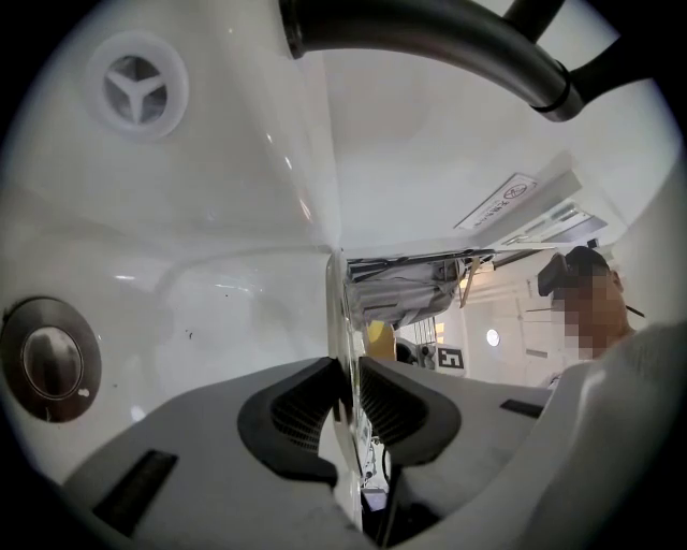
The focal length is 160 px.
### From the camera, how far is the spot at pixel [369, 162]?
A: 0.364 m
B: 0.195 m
B

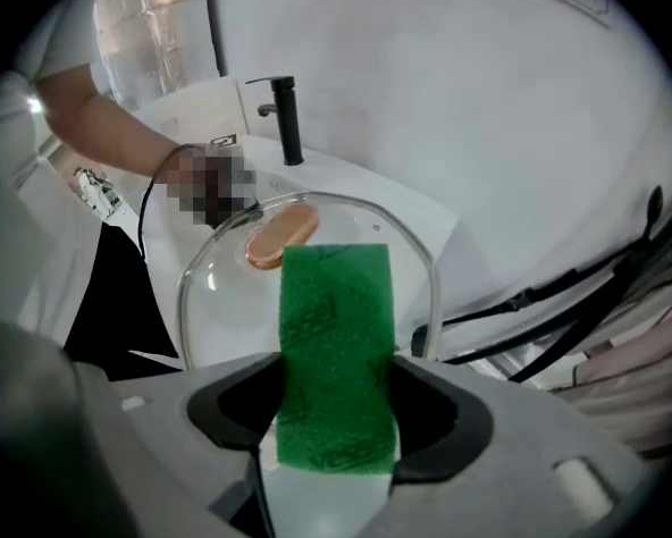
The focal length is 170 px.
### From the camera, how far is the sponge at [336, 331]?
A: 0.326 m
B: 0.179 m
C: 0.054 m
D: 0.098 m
D

